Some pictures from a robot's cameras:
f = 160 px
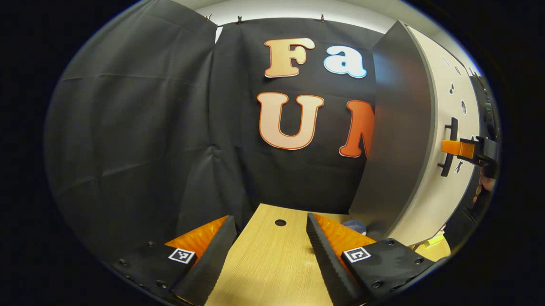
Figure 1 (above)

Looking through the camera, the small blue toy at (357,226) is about 37.4 cm away.
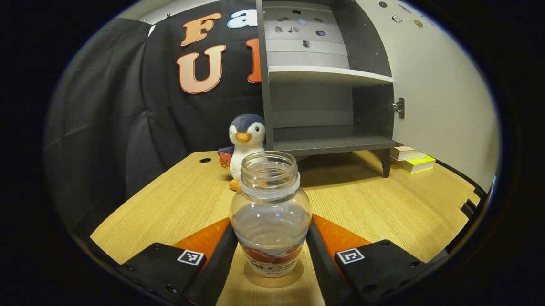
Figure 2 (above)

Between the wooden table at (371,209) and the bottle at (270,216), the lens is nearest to the bottle.
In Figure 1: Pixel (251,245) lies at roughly 50.5 cm from the camera.
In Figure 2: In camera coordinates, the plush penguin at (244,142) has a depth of 37.6 cm.
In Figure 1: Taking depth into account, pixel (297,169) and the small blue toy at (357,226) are 45.8 cm apart.
